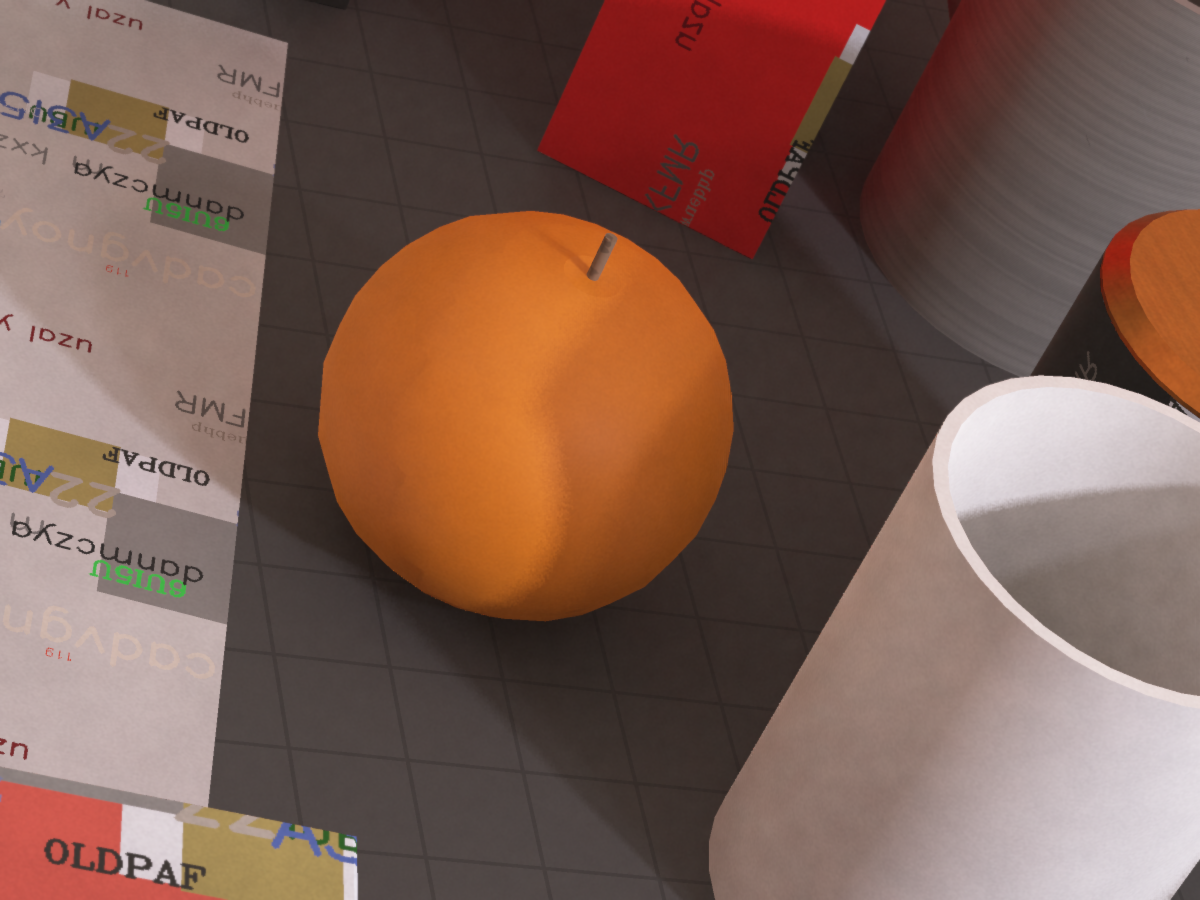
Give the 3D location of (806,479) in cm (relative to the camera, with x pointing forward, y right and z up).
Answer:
(79.3, 4.6, -0.7)

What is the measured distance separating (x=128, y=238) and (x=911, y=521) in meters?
0.21

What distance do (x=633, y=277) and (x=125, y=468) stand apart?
110 millimetres

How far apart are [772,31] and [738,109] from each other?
2.3 centimetres

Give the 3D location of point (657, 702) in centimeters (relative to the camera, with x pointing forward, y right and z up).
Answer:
(72.4, 1.2, -5.1)

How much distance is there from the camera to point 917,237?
849 mm

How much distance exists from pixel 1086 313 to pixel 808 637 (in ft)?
0.33

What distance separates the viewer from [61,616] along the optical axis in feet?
2.24

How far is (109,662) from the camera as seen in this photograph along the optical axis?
2.222 ft

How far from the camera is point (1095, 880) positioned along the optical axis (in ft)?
2.10

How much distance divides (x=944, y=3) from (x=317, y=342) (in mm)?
265

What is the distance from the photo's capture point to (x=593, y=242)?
0.70 metres

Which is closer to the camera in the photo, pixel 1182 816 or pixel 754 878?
pixel 1182 816

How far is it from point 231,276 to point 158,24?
0.09 meters

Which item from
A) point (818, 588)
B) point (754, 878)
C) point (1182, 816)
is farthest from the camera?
point (818, 588)

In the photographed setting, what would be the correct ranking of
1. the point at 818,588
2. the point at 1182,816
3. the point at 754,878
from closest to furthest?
the point at 1182,816 → the point at 754,878 → the point at 818,588

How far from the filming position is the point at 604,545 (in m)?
0.68

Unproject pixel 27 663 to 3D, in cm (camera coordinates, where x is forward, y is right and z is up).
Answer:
(67.0, -10.7, -4.0)

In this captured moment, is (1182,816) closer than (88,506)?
Yes

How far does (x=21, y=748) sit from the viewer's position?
654 millimetres

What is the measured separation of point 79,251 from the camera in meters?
0.76

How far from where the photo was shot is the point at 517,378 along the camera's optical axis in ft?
2.21
